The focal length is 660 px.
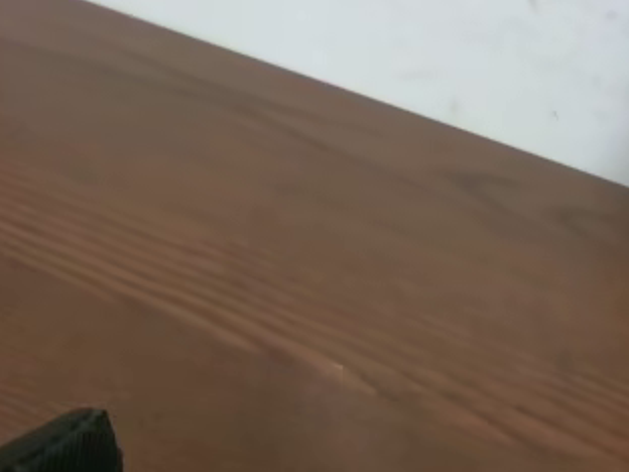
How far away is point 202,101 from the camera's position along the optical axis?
550mm

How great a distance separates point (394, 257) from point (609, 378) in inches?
5.94

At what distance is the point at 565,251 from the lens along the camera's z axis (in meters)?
0.466

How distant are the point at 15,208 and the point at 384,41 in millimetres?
344

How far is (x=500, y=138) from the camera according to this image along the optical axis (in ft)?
1.975

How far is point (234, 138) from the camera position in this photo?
0.510 metres

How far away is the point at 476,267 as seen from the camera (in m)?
0.429

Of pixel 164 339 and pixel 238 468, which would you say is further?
pixel 164 339

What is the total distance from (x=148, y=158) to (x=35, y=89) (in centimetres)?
11.6

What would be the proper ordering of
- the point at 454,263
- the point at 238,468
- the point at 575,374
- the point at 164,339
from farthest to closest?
1. the point at 454,263
2. the point at 575,374
3. the point at 164,339
4. the point at 238,468

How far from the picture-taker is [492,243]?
0.456m

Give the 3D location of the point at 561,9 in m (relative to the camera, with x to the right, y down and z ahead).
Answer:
(0.209, -0.194, 0.525)

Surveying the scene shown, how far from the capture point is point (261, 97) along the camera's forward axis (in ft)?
1.888

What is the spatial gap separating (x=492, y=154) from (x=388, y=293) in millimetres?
245

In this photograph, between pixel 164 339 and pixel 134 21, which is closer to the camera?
pixel 164 339

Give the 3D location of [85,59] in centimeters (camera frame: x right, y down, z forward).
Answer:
(-18.3, -14.5, 56.9)

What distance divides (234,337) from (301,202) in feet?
0.447

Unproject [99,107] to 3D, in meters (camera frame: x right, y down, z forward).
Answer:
(-0.153, -0.094, 0.507)

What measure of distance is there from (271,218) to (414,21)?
0.847 feet

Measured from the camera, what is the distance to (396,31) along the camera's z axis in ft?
1.921

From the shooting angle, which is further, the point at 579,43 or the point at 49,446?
the point at 579,43

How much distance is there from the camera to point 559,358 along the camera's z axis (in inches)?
14.51

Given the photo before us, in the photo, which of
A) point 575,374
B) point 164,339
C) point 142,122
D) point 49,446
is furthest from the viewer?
point 142,122
